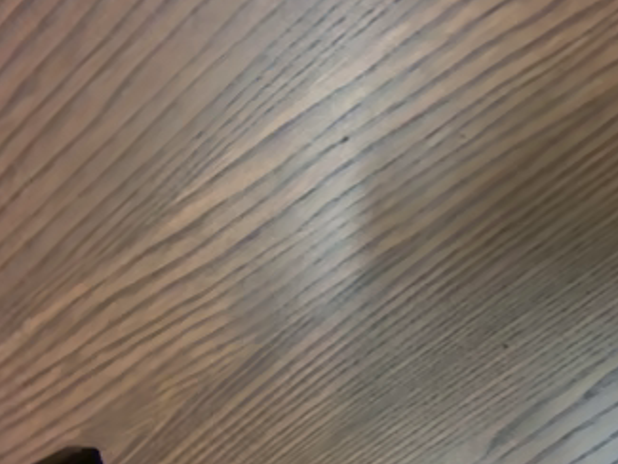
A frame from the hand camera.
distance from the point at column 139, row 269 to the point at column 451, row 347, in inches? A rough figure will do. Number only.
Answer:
5
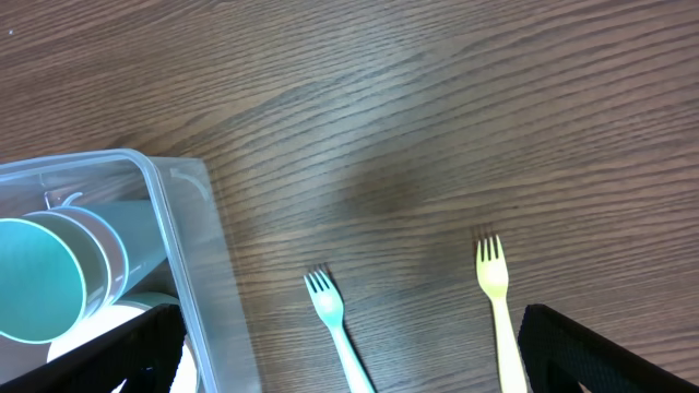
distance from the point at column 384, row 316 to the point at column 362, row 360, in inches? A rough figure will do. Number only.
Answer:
2
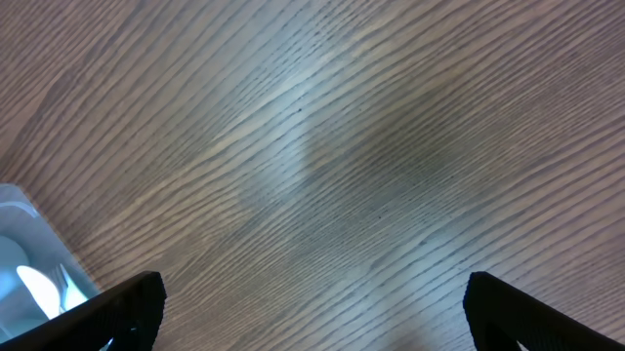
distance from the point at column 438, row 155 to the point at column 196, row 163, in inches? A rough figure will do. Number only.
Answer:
8
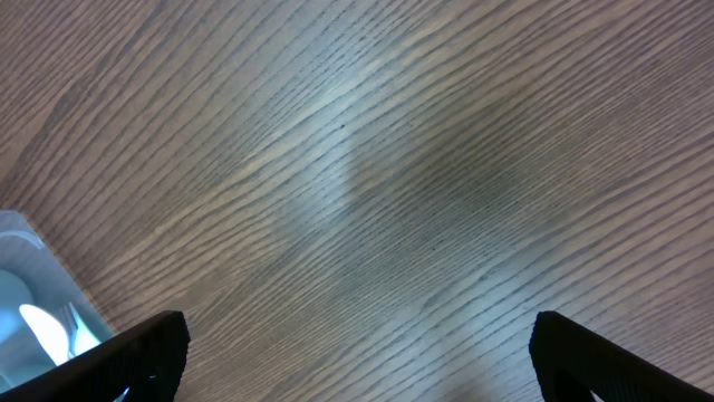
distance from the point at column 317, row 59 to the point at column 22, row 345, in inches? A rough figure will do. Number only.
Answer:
14
